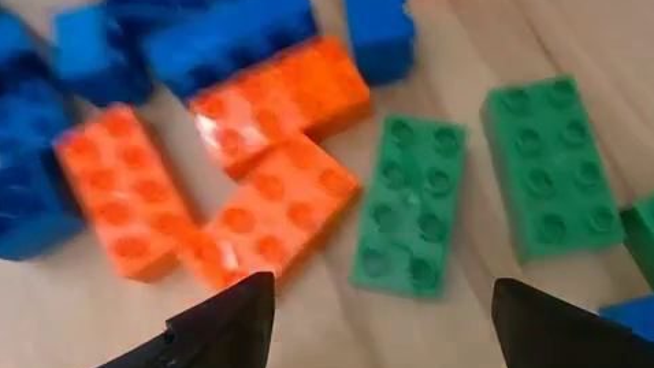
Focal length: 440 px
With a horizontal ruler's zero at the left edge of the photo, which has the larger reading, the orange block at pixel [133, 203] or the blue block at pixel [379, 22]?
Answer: the blue block
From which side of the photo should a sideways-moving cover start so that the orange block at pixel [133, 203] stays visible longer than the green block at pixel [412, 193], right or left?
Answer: right
